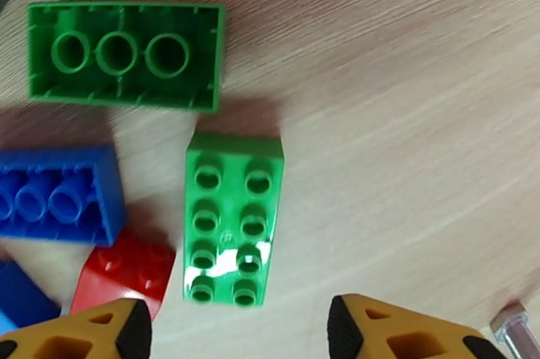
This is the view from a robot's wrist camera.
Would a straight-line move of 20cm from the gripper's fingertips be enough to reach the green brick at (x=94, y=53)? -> yep
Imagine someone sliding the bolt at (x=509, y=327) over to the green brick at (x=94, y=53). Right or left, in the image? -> left
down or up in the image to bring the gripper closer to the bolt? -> down
